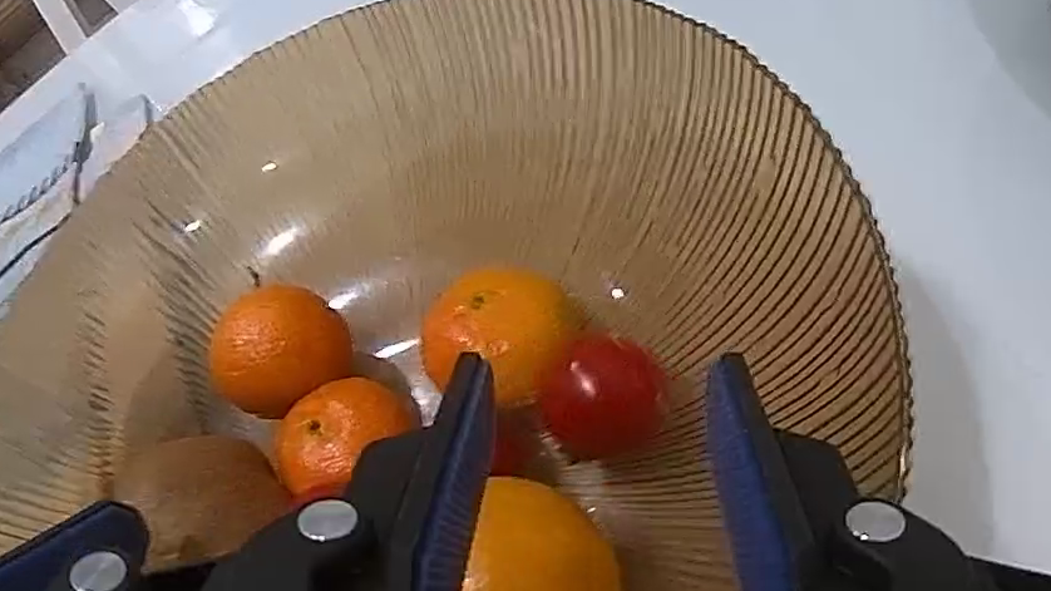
Starting your eye at the tomato seen at column 602, row 400 in the image and moving it to the kiwi seen at column 205, row 492, does your gaze move left or right?

Left

If the camera photo were rotated 180 degrees, which side of the tomato seen at column 602, row 400 would the kiwi seen at column 205, row 492 appear on: right or left?

Right

